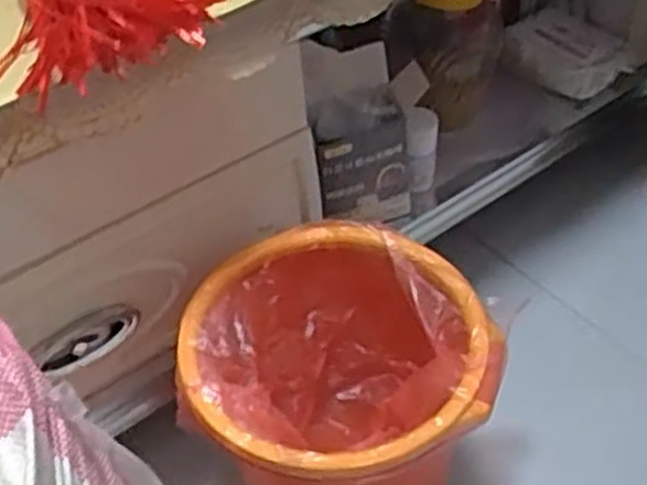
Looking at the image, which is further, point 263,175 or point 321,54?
point 321,54

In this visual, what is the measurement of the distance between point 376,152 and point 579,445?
0.44 m

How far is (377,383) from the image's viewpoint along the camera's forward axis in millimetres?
854

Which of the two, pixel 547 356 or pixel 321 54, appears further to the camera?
pixel 547 356

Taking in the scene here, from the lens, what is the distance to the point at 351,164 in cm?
94.4

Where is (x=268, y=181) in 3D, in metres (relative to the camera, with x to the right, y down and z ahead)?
(-0.053, -0.059, 0.849)

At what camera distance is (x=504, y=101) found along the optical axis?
1.18 m

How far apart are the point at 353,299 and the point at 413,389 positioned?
0.348 feet

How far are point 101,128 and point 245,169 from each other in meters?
0.18

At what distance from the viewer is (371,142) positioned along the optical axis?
0.96 m

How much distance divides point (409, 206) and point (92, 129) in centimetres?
46.2

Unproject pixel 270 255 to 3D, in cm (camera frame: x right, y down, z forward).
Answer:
(-4.8, 1.2, 80.1)

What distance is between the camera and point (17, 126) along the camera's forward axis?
2.022 ft

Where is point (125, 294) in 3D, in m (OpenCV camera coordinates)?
(-0.182, 0.049, 0.797)

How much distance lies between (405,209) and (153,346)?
1.127ft

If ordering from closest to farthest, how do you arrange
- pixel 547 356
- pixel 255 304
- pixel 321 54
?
pixel 255 304 → pixel 321 54 → pixel 547 356

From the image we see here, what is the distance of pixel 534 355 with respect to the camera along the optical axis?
1082 millimetres

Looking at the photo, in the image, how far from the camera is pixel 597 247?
119.0 cm

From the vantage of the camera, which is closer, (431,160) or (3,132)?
(3,132)

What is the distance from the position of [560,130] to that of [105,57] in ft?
2.41

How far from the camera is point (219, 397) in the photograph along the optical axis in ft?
2.26

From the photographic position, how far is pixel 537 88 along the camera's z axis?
120.6 centimetres

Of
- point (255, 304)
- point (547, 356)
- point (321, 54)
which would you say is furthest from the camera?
point (547, 356)
